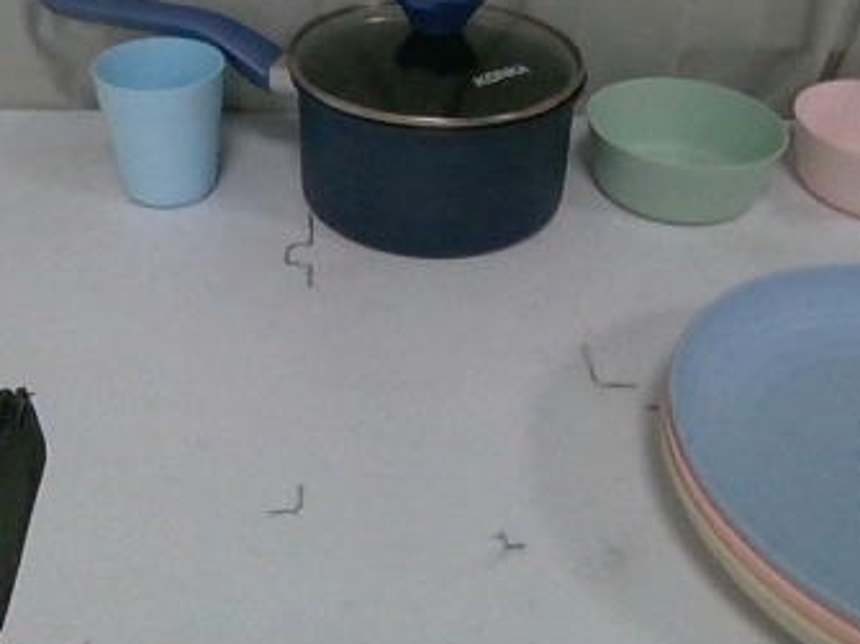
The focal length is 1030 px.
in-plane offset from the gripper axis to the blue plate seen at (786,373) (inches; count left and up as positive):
(-7.9, -9.7)
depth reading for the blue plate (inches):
18.9
